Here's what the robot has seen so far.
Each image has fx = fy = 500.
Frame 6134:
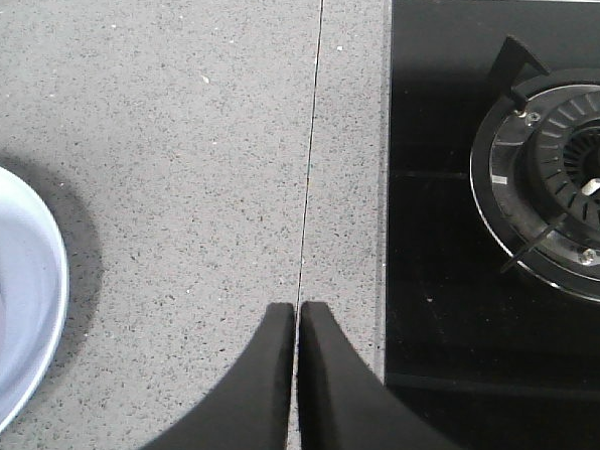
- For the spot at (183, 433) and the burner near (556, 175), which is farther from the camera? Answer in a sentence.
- The more distant is the burner near (556, 175).
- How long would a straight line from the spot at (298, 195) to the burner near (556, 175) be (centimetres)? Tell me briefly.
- Just about 17.5 cm.
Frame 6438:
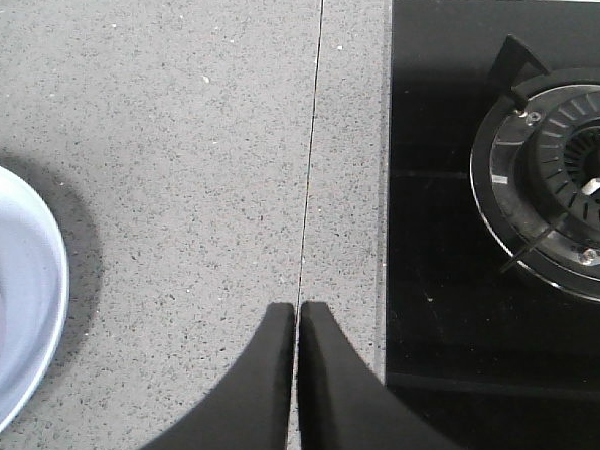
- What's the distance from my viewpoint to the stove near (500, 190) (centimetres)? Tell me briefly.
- Close to 34.9 cm.
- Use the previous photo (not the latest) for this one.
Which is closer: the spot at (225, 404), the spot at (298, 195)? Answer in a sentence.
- The spot at (225, 404) is nearer.
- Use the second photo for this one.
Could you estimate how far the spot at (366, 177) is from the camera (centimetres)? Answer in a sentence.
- The depth is 37.7 cm.
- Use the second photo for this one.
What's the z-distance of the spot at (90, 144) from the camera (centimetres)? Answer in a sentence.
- It's roughly 40.0 cm from the lens.
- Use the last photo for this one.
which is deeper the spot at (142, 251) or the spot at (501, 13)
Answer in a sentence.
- The spot at (501, 13) lies farther out.
